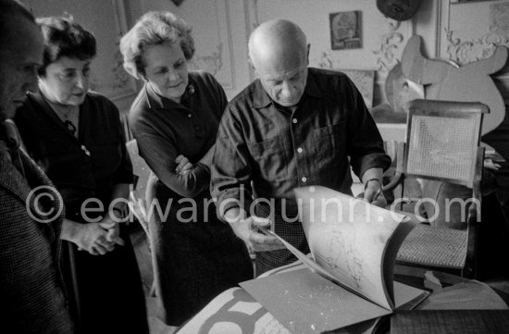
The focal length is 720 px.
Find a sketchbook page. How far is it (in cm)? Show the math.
Pixel: (348, 239)
Endpoints: (311, 186), (392, 306)
Apparent size = √((392 − 311)² + (306 − 186)²) = 145 px
True size ≈ 38.8 cm
Distance = focal length × true size / apparent size = 720 × 38.8 / 145 = 192.7 cm
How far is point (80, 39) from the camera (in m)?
2.435
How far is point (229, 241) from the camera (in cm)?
293.7
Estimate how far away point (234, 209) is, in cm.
232.8
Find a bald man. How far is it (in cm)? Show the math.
Pixel: (291, 143)
Endpoints: (263, 271), (302, 30)
Apparent size = √((302 − 263)² + (271 − 30)²) = 244 px
True size ≈ 82.2 cm
Distance = focal length × true size / apparent size = 720 × 82.2 / 244 = 242.6 cm
